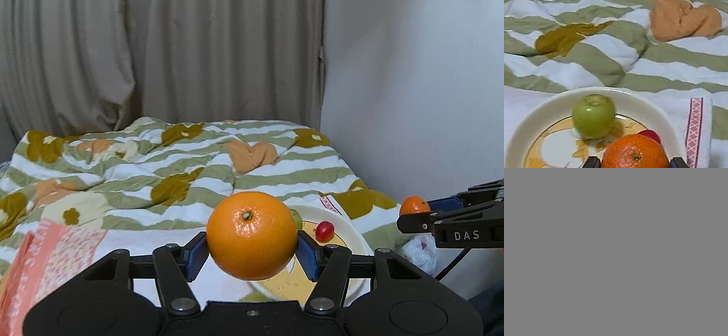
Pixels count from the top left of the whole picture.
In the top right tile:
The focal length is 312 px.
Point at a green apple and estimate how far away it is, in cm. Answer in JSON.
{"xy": [594, 115], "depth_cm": 34.3}
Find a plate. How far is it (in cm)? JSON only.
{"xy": [529, 134], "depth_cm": 36.0}
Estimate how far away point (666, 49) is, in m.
0.83
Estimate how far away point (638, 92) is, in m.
0.71
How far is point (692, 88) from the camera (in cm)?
69.7
